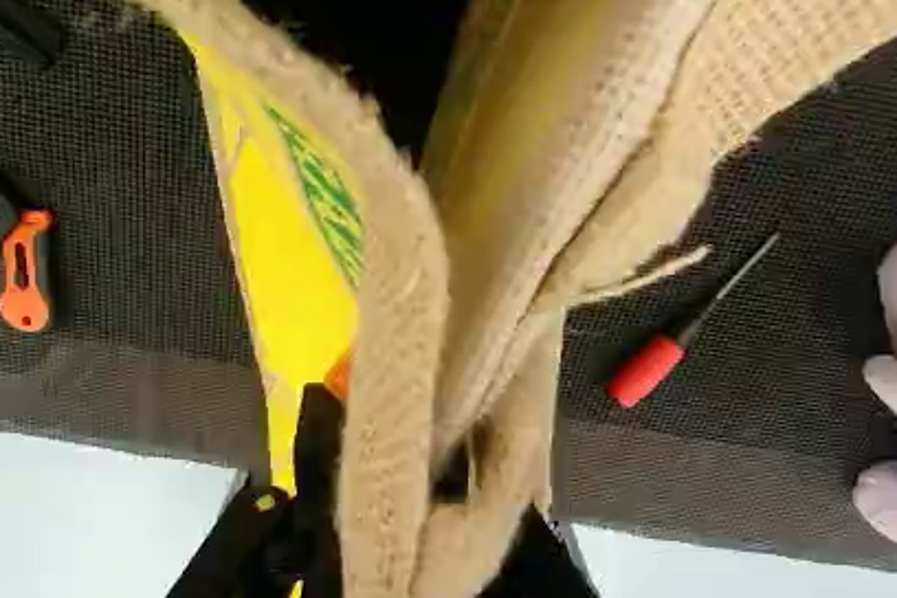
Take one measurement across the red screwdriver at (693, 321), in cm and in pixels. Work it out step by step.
Real span ≈ 17.7 cm
Endpoints: (615, 400), (780, 235)
Apparent span = √((780 − 615)² + (400 − 235)²) = 233 px
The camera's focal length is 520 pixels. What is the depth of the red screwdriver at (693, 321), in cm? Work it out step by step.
Distance from the camera = focal length × real span ÷ apparent span = 520 × 17.7 ÷ 233 = 39.5 cm
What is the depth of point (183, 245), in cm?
42.3
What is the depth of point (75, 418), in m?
0.499
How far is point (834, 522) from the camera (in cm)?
50.0
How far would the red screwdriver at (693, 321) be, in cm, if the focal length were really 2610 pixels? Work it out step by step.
Distance from the camera = focal length × real span ÷ apparent span = 2610 × 17.7 ÷ 233 = 198.3 cm
